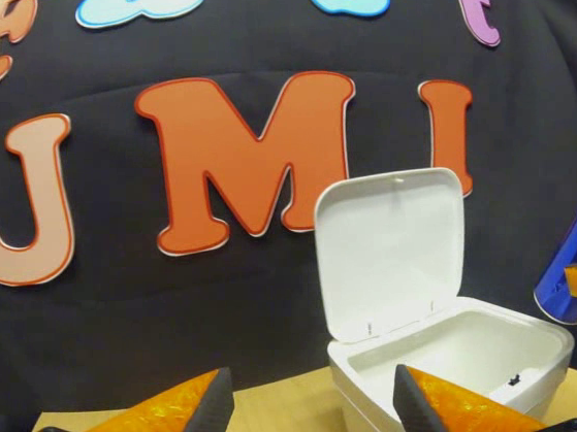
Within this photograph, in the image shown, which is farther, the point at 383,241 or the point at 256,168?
the point at 256,168

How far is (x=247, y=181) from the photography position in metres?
0.527

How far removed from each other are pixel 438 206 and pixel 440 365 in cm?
24.5

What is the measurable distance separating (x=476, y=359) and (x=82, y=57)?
2.576ft

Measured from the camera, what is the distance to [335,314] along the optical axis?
33.5 cm

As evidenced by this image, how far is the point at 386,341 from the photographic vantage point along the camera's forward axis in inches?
13.40

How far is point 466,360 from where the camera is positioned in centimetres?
35.4

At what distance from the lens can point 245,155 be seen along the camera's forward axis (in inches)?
20.49

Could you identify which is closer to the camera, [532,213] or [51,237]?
[51,237]

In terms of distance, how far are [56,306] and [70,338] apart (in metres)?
0.077

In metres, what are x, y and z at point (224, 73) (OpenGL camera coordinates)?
(-0.107, 0.265, -0.488)

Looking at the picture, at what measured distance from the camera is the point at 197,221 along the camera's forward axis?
0.513 m

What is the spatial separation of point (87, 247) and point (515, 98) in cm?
106.7

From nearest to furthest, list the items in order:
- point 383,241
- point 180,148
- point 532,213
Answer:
point 383,241 < point 180,148 < point 532,213

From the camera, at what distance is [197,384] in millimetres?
120

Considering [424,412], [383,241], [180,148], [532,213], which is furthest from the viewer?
[532,213]

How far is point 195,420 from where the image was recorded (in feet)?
0.300

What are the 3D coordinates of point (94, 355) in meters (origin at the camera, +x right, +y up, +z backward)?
(-0.375, -0.292, -0.496)

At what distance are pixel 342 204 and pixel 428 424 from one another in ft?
0.850

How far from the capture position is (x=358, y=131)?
1.883 feet

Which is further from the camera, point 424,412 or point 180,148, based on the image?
point 180,148

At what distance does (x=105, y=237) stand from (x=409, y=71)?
2.218 feet

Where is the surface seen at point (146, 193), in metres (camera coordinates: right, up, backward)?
(-0.226, 0.043, -0.488)
